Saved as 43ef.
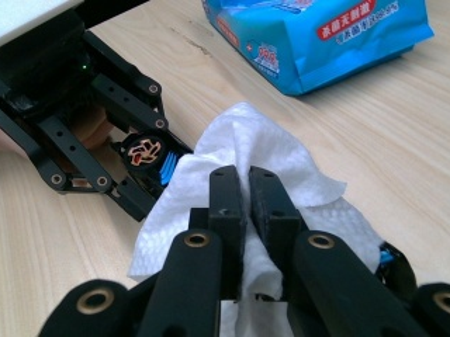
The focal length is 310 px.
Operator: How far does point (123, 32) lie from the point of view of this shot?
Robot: Its depth is about 15.4 inches.
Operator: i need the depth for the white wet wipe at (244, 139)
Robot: Around 4.9 inches.
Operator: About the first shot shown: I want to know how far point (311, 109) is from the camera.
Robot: 9.4 inches from the camera.
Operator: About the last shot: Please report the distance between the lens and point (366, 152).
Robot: I'd say 8.1 inches.
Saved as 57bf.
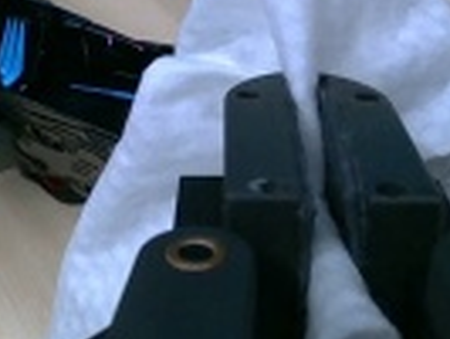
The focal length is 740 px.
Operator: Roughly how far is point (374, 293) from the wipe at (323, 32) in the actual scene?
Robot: It's about 2.0 inches.
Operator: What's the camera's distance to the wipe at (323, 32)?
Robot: About 4.5 inches from the camera.
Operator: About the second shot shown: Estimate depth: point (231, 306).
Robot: Approximately 2.5 inches.
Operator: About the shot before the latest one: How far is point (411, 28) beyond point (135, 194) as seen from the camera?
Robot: Point (411, 28) is farther by 2.8 inches.
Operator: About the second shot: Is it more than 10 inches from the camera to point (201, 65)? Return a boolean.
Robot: False
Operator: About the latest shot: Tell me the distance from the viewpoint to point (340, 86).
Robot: Looks like 4.0 inches.
